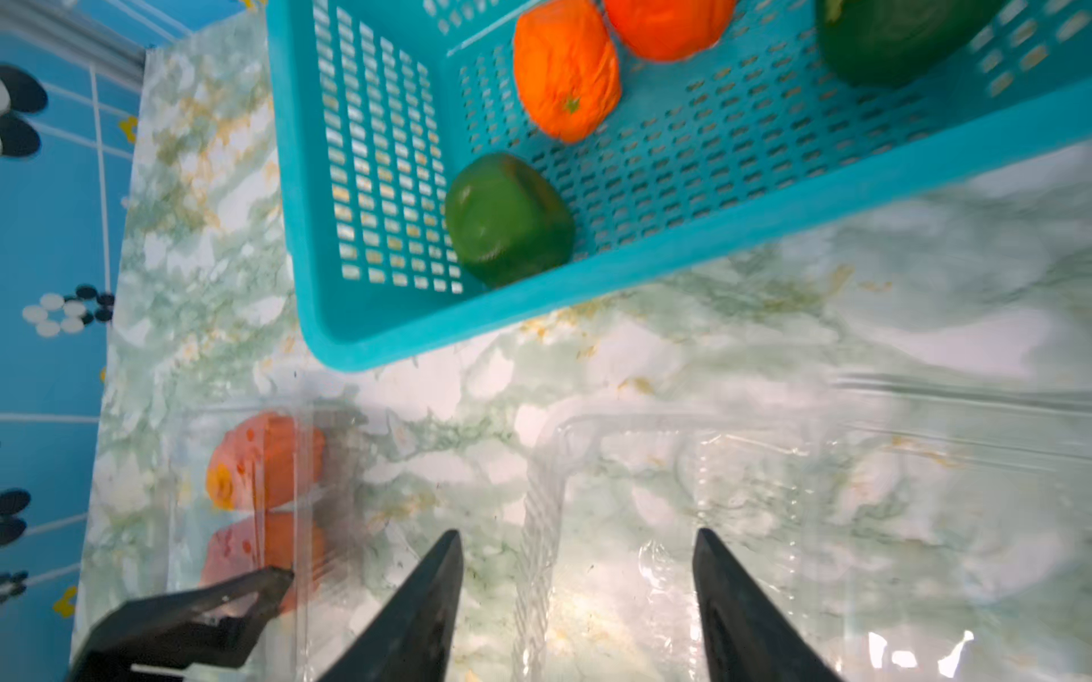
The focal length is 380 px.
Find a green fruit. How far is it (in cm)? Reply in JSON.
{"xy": [509, 219], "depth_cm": 19.7}
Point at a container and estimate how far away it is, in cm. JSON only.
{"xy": [900, 512], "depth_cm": 18.4}
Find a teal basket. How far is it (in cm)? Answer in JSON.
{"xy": [741, 148], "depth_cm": 22.2}
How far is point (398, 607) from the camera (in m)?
0.069
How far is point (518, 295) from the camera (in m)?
0.143
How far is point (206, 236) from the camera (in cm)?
38.5
